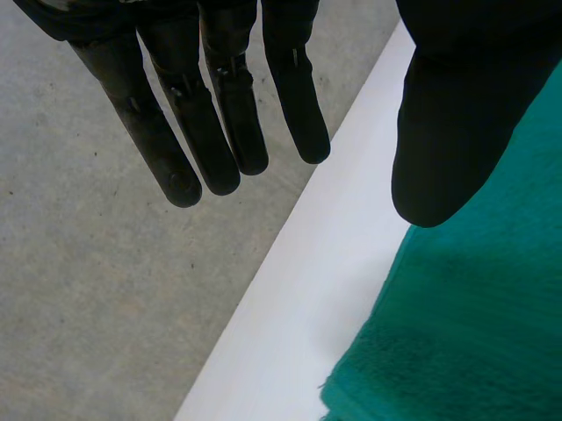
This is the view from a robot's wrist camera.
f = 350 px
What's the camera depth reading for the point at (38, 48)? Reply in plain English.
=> The estimated depth of the point at (38, 48) from the camera is 50.9 cm.
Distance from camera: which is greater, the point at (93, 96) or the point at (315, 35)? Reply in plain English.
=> Seen from the camera, of the point at (93, 96) and the point at (315, 35) the further one is the point at (315, 35).
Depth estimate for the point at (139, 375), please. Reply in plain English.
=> The camera sees the point at (139, 375) at a depth of 52.7 cm.
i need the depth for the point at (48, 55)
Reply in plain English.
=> The picture puts the point at (48, 55) at a depth of 51.4 cm.
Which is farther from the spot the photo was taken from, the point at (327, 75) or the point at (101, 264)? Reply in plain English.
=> Between the point at (327, 75) and the point at (101, 264), the more distant from the lens is the point at (327, 75).
